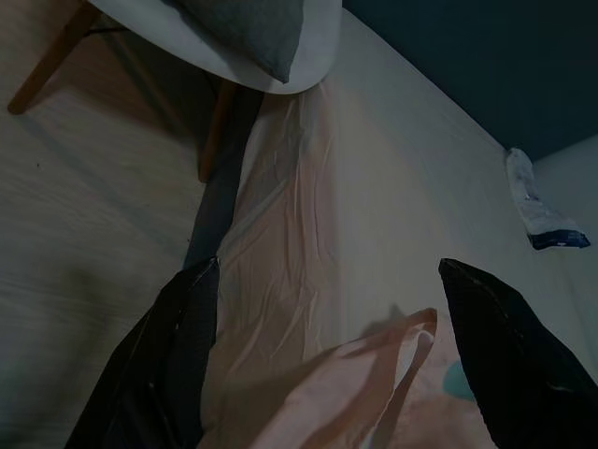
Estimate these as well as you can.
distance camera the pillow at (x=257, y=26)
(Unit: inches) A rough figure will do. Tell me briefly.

The distance from the camera to the pillow at (x=257, y=26) is 18 inches.

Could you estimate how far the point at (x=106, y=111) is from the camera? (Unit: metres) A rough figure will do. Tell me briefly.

The camera sees the point at (x=106, y=111) at a depth of 0.83 metres.

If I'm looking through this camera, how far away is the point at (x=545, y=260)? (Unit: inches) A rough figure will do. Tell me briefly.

The range from the camera to the point at (x=545, y=260) is 39 inches.

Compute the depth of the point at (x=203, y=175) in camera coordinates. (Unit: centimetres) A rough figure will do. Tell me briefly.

The point at (x=203, y=175) is at a depth of 90 centimetres.

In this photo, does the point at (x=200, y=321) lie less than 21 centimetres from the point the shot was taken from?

yes

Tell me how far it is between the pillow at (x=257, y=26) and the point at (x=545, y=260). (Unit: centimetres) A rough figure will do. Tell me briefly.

The distance from the pillow at (x=257, y=26) to the point at (x=545, y=260) is 94 centimetres.

